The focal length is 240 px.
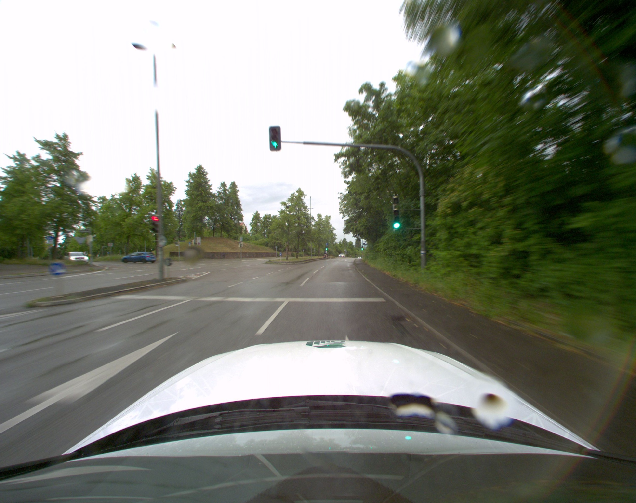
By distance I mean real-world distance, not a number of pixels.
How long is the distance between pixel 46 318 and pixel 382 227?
2361cm

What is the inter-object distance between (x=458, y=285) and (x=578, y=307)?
279 centimetres

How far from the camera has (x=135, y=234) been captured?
127ft

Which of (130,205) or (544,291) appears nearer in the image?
(544,291)

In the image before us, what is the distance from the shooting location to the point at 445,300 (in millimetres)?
6466

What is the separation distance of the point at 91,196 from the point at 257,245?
4032cm

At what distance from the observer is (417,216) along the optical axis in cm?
1170

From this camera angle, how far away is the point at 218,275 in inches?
604

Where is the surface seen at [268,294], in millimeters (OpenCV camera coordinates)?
(-1919, 1581, 8505)

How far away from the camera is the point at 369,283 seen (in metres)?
11.2

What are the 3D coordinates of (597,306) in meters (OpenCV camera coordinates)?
(4.13, 0.84, 3.57)

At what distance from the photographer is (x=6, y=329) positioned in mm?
4644

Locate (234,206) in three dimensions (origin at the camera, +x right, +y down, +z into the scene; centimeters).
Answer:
(-2171, -1055, 5855)

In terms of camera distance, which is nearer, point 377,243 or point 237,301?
point 237,301

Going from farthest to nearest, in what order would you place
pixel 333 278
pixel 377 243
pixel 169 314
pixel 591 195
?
pixel 377 243, pixel 333 278, pixel 169 314, pixel 591 195

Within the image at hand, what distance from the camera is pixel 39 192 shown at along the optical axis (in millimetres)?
22540

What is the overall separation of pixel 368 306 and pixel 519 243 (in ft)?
12.4

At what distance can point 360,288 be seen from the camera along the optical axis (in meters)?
9.91

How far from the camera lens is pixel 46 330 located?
14.9 feet

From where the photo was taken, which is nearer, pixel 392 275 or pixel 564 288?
pixel 564 288

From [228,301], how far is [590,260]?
8.36m

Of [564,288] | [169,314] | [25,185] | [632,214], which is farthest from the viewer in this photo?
[25,185]

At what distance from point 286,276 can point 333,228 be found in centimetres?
5300
